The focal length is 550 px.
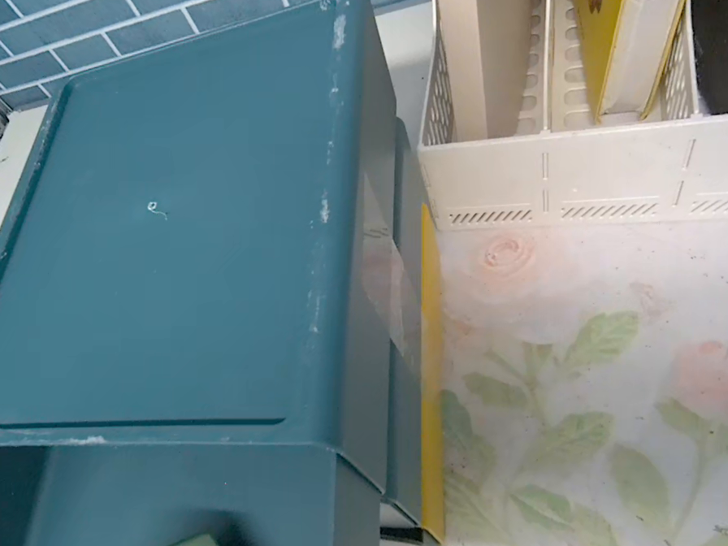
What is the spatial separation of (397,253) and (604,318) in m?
0.190

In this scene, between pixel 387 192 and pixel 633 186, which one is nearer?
pixel 387 192

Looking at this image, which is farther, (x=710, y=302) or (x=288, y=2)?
(x=288, y=2)

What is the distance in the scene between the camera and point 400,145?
0.312m

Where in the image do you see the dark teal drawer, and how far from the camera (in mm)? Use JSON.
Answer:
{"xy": [164, 262], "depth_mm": 218}

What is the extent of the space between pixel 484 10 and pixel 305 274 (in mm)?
206

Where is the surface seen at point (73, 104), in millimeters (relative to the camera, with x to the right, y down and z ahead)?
(-164, -88, 296)

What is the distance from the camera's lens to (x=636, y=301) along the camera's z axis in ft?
1.290

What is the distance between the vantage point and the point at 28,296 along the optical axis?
9.11 inches

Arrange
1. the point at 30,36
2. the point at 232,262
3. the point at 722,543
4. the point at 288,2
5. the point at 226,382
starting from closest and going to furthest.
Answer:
the point at 226,382 → the point at 232,262 → the point at 722,543 → the point at 288,2 → the point at 30,36

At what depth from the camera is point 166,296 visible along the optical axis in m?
0.209

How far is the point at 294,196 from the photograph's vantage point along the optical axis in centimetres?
21.5

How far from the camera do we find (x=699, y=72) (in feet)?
1.489

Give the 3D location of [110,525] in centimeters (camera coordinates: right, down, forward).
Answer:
(-12.0, 11.1, 23.9)

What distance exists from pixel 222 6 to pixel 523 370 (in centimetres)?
56.6

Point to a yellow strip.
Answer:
[432, 356]

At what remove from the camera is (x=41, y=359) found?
211mm

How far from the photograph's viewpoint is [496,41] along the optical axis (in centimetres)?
36.1

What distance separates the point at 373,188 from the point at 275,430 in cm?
11.1
